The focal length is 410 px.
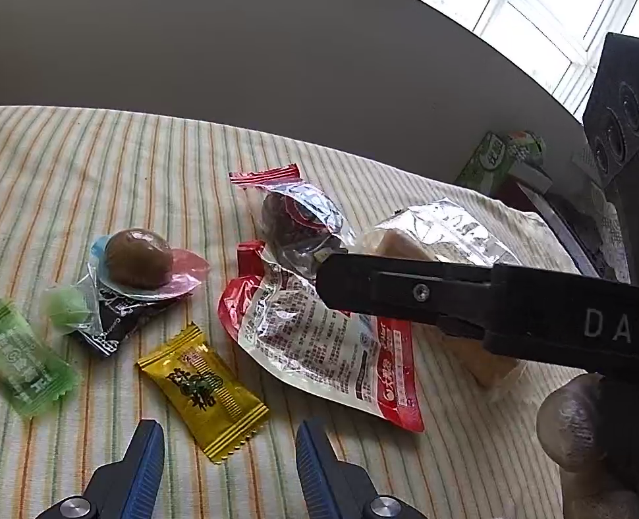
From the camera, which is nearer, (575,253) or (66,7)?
(66,7)

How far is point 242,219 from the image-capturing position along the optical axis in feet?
0.698

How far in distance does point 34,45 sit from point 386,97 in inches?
25.40

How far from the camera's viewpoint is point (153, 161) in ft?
0.718

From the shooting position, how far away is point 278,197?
19.8cm

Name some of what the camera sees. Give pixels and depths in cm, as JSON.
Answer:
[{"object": "yellow candy packet", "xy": [202, 393], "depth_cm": 12.4}]

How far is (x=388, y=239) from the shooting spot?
8.75 inches

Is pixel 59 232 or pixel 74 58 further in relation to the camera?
pixel 74 58

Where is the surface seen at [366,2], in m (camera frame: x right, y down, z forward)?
(0.109, -0.458, 0.619)

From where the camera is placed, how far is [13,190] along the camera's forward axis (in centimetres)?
15.8

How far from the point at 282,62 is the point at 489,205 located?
17.53 inches

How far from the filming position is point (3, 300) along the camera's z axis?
0.115m

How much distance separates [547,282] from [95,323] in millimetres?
133

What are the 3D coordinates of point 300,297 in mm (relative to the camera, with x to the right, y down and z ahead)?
(-8, 16, 169)

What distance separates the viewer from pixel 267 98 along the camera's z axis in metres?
0.701

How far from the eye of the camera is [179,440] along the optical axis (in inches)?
4.52

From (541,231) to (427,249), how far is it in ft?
1.043

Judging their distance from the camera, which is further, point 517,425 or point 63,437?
point 517,425
